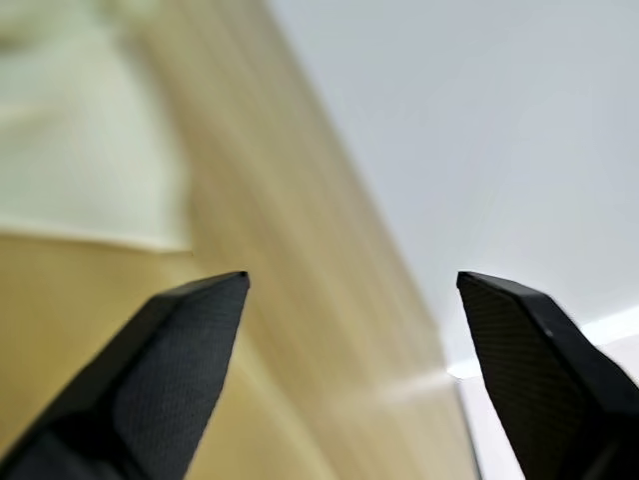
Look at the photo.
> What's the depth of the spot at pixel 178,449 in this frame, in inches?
2.5 in
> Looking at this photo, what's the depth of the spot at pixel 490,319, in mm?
80 mm
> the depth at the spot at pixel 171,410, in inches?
2.4 in
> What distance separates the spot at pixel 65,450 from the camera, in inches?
1.7 in
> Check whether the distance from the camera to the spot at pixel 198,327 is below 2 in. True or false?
False
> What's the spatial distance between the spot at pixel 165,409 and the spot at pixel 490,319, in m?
0.079 m
